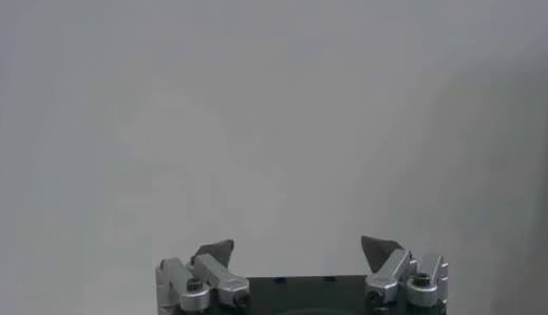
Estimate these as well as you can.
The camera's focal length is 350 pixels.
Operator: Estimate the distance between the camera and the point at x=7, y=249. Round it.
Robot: around 44 centimetres
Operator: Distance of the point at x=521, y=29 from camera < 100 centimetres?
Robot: yes
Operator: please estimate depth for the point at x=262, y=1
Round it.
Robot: around 42 centimetres
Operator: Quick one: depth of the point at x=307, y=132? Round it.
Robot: around 44 centimetres
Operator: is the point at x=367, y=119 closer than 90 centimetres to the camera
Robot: yes
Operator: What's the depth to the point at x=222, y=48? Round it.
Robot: around 43 centimetres
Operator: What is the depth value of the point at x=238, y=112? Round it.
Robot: around 44 centimetres
